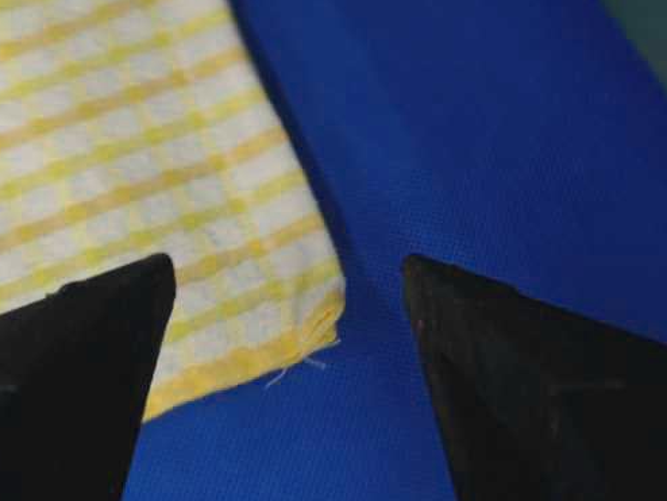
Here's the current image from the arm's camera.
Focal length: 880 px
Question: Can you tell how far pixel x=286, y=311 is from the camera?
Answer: Roughly 22.9 centimetres.

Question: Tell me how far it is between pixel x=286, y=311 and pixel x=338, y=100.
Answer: Roughly 6.6 centimetres.

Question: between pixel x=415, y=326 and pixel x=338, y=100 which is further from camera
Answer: Pixel x=338, y=100.

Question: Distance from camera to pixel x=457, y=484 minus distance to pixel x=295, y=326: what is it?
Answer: Roughly -10.1 centimetres.

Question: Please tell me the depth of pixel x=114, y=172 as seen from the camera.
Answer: Roughly 24.0 centimetres.

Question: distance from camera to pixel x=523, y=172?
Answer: Roughly 24.9 centimetres.

